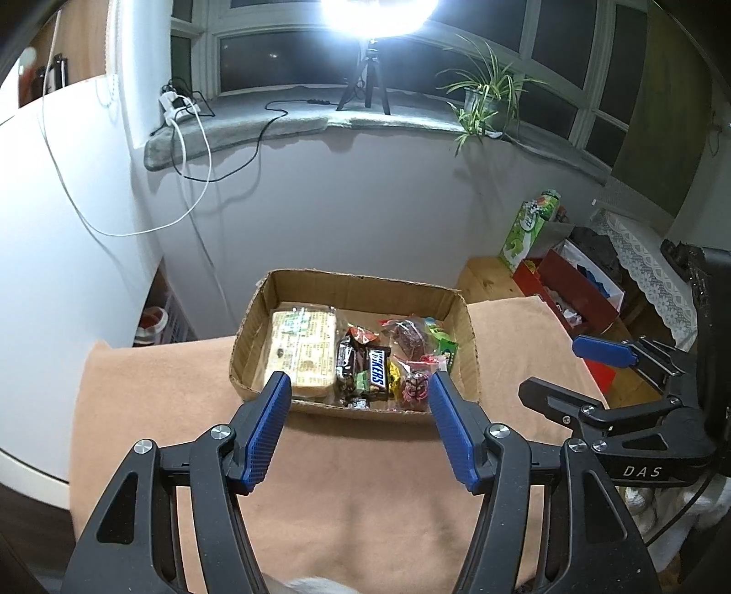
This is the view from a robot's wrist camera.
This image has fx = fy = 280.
depth reading for the tripod lamp at 369,84 (centimeters): 54
distance camera to the pale cracker packet at 302,352 (centimeters): 30
camera-nearest of the peach cloth at 357,494 and the green packet at 446,347: peach cloth
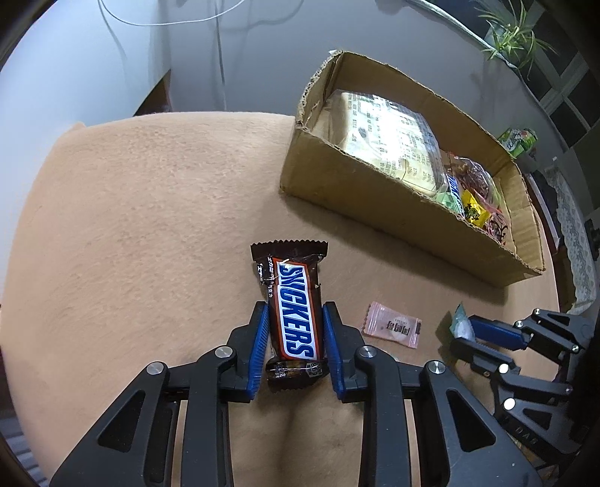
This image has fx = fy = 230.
depth reading for the tan bench at 131,224 (centimeters): 13
distance camera to pixel 209,344 (centimeters): 12
camera-nearest of pixel 192,308 and pixel 480,207: pixel 192,308
